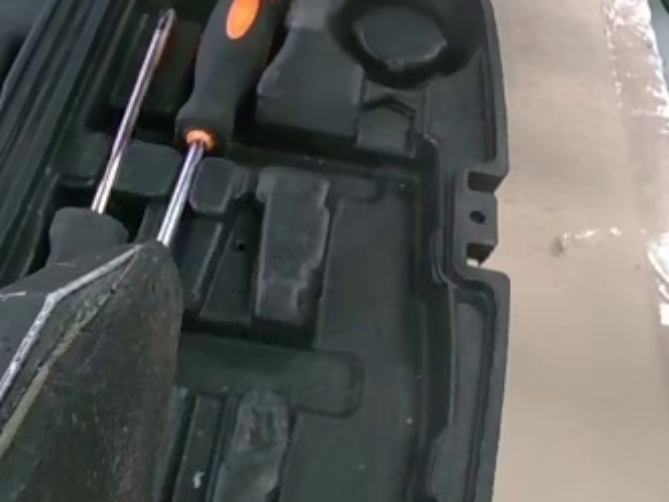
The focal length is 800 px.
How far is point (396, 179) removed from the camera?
0.852 feet

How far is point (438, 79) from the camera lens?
0.277m

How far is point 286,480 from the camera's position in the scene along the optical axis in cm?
20.1

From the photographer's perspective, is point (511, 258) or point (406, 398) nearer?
point (406, 398)

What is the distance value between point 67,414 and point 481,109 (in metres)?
0.224

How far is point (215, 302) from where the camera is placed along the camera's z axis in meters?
0.225

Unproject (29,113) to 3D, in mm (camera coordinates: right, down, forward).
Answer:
(-91, -41, 240)

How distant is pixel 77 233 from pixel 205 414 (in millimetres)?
61

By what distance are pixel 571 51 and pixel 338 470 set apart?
0.205 m

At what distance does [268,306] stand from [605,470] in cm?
10.8

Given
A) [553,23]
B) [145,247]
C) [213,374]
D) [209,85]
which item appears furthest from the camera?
[553,23]

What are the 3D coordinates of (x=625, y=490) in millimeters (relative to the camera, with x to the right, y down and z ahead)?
(83, 69, 226)

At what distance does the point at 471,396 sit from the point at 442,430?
0.012m

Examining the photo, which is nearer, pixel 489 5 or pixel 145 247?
pixel 145 247

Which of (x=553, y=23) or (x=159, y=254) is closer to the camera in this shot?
(x=159, y=254)

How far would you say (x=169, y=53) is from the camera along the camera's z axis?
0.272 meters

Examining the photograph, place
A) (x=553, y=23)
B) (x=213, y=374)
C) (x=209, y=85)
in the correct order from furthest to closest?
(x=553, y=23) → (x=209, y=85) → (x=213, y=374)

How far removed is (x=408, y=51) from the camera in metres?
0.286

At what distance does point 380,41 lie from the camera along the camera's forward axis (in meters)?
0.287

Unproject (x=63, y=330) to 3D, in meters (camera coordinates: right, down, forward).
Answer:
(-0.023, 0.007, 0.070)

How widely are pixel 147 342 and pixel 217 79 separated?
0.185m

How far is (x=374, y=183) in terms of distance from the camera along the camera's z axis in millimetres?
259

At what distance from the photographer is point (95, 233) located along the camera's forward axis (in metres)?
0.221
